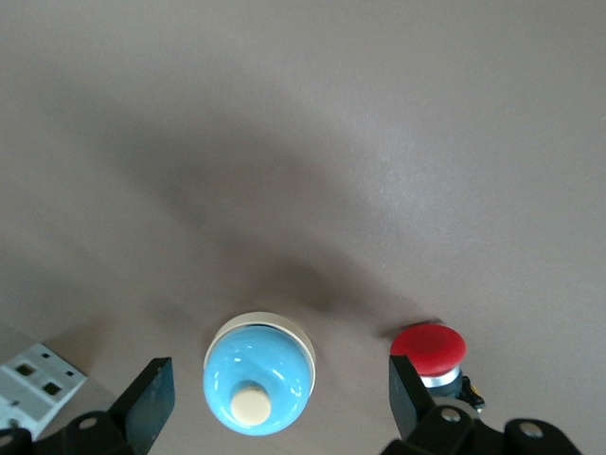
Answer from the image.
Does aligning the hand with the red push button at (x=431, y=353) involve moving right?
Yes.

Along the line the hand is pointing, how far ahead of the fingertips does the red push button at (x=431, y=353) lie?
1.4 centimetres.

